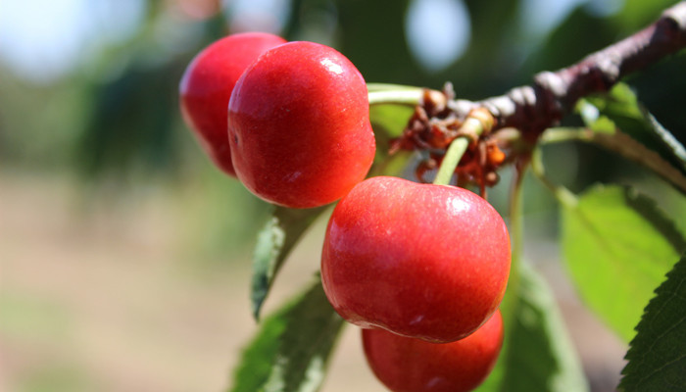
d(the ripe red cherry at (x=416, y=259), the cherry stem at (x=463, y=143)) ... 2.3 centimetres
the ripe red cherry at (x=416, y=259) real width ... 2.1 centimetres
grip width for the cherry stem at (x=463, y=143) ... 0.2 centimetres
